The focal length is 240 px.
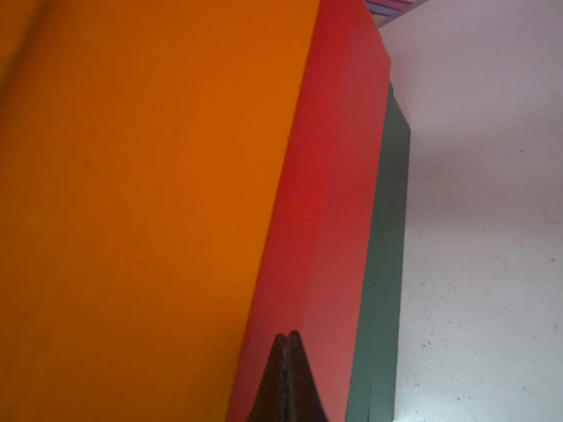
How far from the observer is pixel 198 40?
3.24 inches

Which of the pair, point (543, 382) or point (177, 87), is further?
point (543, 382)

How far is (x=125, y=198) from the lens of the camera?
0.068 meters

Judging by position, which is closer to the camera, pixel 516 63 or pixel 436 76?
pixel 516 63

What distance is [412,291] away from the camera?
0.860 ft

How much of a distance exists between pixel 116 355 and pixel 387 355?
249 millimetres

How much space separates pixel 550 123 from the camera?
0.222m

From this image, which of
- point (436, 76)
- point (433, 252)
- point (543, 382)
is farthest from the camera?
point (436, 76)

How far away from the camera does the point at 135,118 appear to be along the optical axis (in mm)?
70

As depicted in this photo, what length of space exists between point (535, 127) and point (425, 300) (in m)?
0.201

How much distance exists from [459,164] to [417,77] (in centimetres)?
15.0

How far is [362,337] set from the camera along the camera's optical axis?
7.99 inches

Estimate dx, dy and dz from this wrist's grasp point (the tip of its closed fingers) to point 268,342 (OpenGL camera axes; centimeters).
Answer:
(-1.0, 0.0, -0.2)

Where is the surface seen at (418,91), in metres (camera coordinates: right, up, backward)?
(0.197, 0.160, -0.330)

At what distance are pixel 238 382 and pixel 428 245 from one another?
0.834ft

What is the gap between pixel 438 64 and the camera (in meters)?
0.321

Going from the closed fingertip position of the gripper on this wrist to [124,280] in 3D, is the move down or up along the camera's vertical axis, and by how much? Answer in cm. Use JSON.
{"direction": "up", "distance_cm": 3.3}

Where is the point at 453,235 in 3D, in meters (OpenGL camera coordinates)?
(0.190, -0.025, -0.251)

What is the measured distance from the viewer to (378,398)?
0.723ft

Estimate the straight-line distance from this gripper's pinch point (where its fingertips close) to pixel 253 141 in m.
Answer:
0.079

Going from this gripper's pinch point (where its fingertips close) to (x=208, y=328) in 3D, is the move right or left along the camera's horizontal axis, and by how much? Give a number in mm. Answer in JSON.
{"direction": "left", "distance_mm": 31}

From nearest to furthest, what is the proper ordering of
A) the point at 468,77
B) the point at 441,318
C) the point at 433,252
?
the point at 441,318
the point at 433,252
the point at 468,77

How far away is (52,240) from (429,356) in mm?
302

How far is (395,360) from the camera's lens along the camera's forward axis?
0.250 m

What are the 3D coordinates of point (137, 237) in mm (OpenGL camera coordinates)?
(-41, -7, -70)

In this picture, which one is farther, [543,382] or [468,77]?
[468,77]

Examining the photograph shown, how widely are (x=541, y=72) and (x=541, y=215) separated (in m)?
0.150
